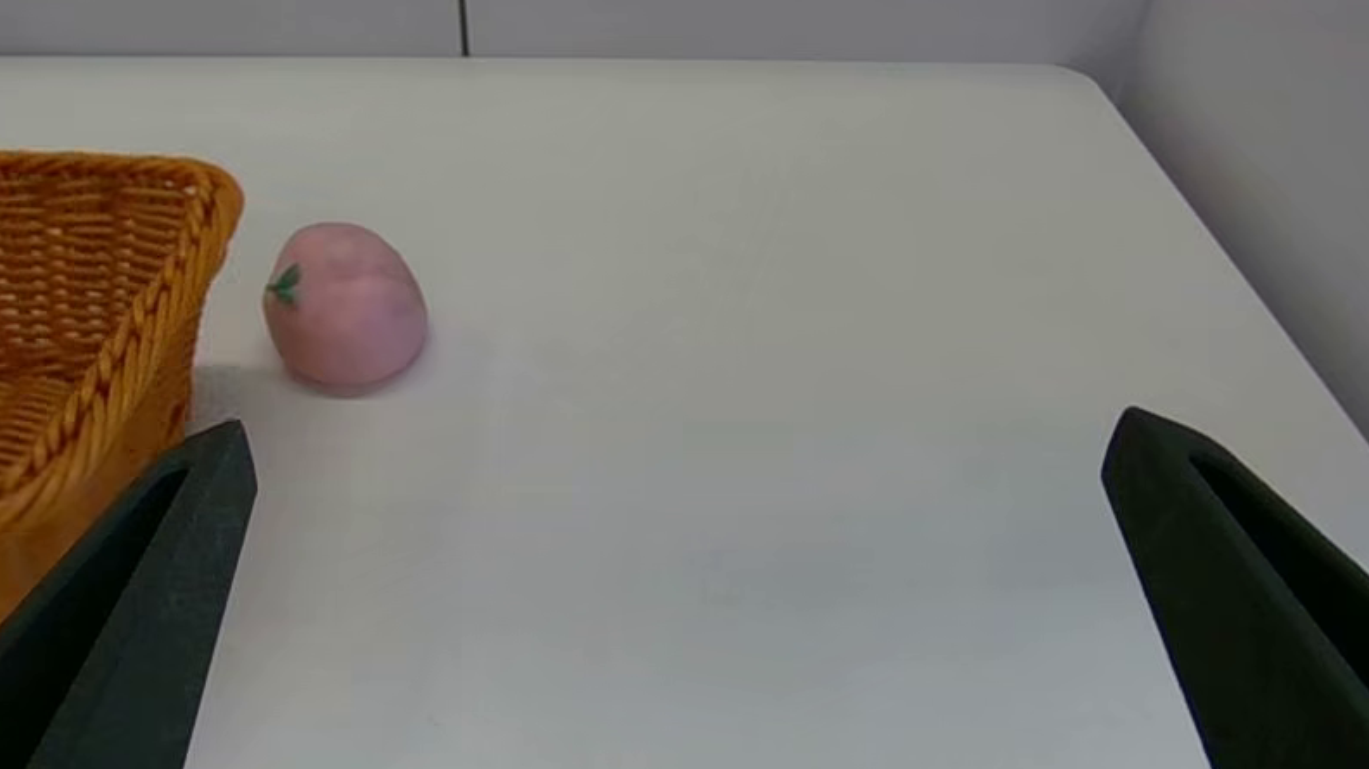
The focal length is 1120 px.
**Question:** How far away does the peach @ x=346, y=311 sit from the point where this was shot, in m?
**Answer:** That's 0.402 m.

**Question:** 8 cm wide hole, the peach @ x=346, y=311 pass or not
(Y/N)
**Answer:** Y

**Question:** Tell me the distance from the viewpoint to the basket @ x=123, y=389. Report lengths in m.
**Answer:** About 0.315 m.

